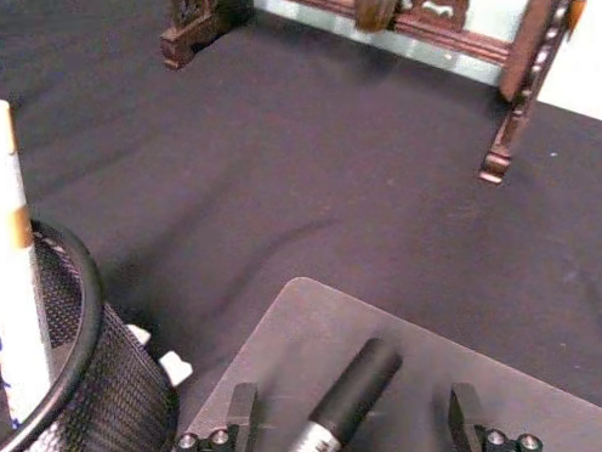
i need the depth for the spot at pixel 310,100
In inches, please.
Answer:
13.7 inches.
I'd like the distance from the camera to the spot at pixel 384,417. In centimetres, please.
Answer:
20.2 centimetres.
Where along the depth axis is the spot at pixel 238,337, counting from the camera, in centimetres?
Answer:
23.0 centimetres.
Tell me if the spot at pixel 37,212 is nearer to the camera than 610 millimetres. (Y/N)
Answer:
Y.
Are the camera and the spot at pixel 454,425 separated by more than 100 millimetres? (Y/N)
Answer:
Y.
